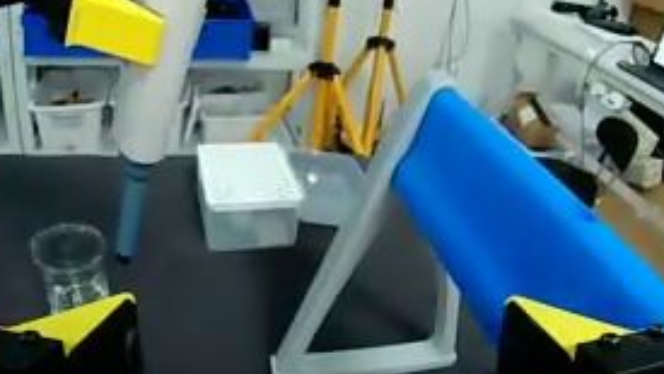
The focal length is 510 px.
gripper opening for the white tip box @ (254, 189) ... 11.2 cm
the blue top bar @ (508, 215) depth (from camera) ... 21.1 cm
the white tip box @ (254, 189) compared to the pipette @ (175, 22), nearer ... the pipette
